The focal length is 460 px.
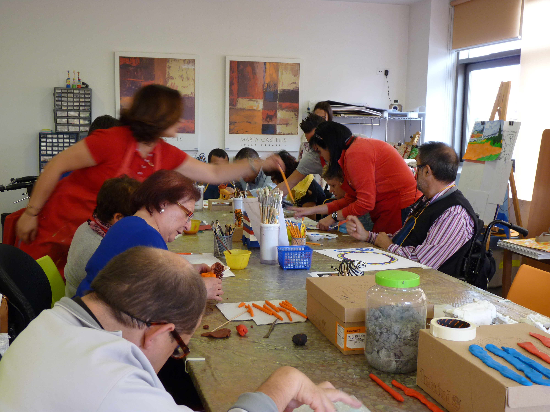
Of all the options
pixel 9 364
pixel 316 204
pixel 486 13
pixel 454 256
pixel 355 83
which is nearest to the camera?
pixel 9 364

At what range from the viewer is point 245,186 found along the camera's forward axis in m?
4.92

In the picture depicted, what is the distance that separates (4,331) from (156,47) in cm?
482

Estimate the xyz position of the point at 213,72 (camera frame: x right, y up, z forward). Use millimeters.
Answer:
(-781, 1691, 5770)

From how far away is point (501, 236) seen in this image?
13.1ft

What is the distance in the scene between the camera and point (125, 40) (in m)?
5.52

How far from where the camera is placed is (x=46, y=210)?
209 cm

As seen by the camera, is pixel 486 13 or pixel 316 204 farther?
pixel 486 13

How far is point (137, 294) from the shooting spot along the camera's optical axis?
0.75m

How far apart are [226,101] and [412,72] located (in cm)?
252

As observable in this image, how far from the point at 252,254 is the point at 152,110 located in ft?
2.68

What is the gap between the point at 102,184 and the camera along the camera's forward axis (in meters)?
1.80

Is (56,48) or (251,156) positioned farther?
(56,48)

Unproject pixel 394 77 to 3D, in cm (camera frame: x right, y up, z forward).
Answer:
(163, 177, 625)

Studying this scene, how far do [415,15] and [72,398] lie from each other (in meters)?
6.44

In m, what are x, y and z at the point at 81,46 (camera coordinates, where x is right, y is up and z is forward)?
(-2.31, 1.91, 5.44)

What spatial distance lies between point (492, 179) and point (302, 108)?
8.61 ft

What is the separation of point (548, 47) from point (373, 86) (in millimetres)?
2259

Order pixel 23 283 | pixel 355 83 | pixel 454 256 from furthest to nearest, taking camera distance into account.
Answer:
pixel 355 83
pixel 454 256
pixel 23 283

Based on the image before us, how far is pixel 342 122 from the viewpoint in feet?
19.8

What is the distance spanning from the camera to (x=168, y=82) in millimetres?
5645

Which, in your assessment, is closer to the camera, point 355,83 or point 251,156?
point 251,156

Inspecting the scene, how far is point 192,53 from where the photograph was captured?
567 cm
